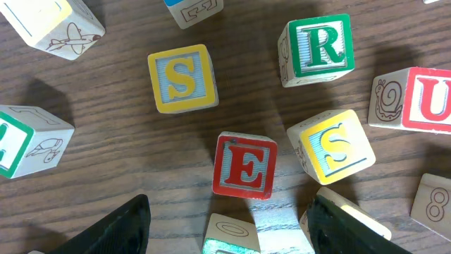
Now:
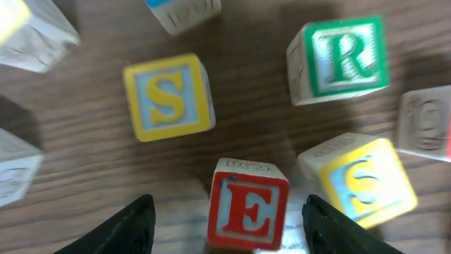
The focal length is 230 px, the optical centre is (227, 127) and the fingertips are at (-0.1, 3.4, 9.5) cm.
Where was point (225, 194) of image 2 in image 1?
[227, 153]
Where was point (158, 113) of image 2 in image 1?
[174, 89]
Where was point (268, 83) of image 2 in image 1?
[262, 69]
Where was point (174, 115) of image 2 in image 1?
[187, 91]
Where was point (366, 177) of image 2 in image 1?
[338, 140]
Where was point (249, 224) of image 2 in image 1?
[246, 178]
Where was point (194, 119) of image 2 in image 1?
[202, 95]
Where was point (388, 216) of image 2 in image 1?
[356, 170]
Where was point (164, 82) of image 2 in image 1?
[179, 65]
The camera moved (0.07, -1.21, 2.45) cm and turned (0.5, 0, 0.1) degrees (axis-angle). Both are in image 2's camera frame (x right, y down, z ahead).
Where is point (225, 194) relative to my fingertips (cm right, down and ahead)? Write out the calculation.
In image 1: (227, 153)
Lens distortion: small
Without the rotation = (227, 153) rotated by (-0.5, 0, -0.1) degrees = (227, 155)
Shift in y = 155 - 194 = -39 px
Pixels from centre = 155 - 127 = 28 px
Depth = (focal length · move down - pixels from centre · move ahead) / shift = (230 · (-1.21) - 28 · 2.45) / (-39) = (-278.3 - 68.6) / (-39) = -346.9 / (-39) = 8.9 cm
Right of the camera = (x - centre x) · depth / focal length = (225 - 227) · 8.9 / 230 = -0.1 cm
Down from the camera = (y - centre y) · depth / focal length = (194 - 127) · 8.9 / 230 = 2.6 cm
From the fingertips = (right, down, depth) - fingertips = (-0.1, 2.6, 8.9) - (-0.1, 3.4, 9.5) = (0.0, -0.8, -0.6) cm
Would closing now pinch that exact spot? yes
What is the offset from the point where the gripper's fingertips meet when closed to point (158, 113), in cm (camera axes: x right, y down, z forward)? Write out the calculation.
In image 1: (174, 89)
Lens distortion: small
Without the rotation = (174, 89) rotated by (-0.5, 0, -0.1) degrees = (174, 91)
Shift in y = 91 - 113 = -22 px
Pixels from centre = 91 - 127 = -36 px
Depth = (focal length · move down - pixels from centre · move ahead) / shift = (230 · (-1.21) - (-36) · 2.45) / (-22) = (-278.3 - (-88.2)) / (-22) = -190.1 / (-22) = 8.6 cm
Right of the camera = (x - centre x) · depth / focal length = (158 - 227) · 8.6 / 230 = -2.6 cm
Down from the camera = (y - centre y) · depth / focal length = (113 - 127) · 8.6 / 230 = -0.5 cm
From the fingertips = (right, down, depth) - fingertips = (-2.6, -0.5, 8.6) - (-0.1, 3.4, 9.5) = (-2.5, -3.9, -0.9) cm
Would closing now pinch that exact spot? no
